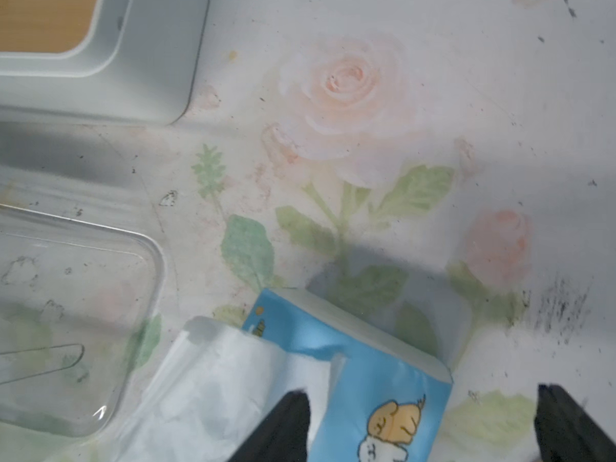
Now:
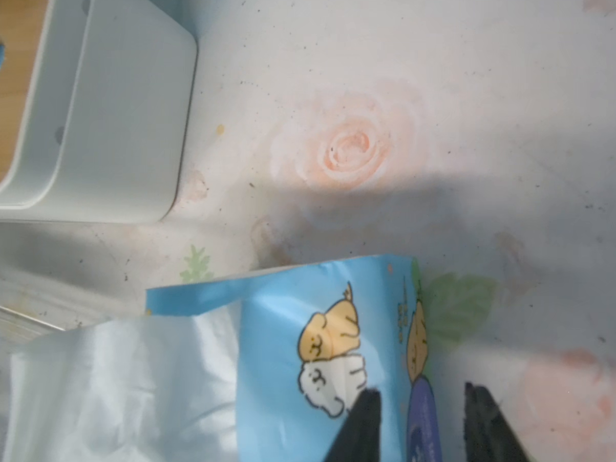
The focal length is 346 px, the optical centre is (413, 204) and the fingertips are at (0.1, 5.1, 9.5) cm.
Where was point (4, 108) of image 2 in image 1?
out of view
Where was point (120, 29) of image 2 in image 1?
out of view
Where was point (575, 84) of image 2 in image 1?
[506, 48]
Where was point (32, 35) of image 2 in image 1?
out of view
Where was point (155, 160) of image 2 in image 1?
[177, 70]
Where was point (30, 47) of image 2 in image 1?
out of view
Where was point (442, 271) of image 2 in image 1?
[417, 163]
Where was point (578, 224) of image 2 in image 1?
[507, 134]
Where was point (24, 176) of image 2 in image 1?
[94, 47]
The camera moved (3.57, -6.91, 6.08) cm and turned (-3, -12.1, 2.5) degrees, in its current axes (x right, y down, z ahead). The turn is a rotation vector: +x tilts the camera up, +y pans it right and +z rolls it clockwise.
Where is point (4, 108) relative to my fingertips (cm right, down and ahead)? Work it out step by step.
Match in image 1: out of view, so can't triangulate
Estimated depth ~ 15.1 cm
Right of the camera ~ -17.9 cm
Down from the camera ~ -3.9 cm
Offset = (right, down, depth) - fingertips = (-17.9, -3.9, 15.1) - (0.1, 5.1, 9.5) = (-18.0, -9.0, 5.6) cm
Between the fingers? no
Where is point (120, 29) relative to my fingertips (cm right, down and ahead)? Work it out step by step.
Match in image 1: out of view, so can't triangulate
Estimated depth ~ 17.8 cm
Right of the camera ~ -15.2 cm
Down from the camera ~ -8.4 cm
Offset = (right, down, depth) - fingertips = (-15.2, -8.4, 17.8) - (0.1, 5.1, 9.5) = (-15.3, -13.5, 8.3) cm
Between the fingers? no
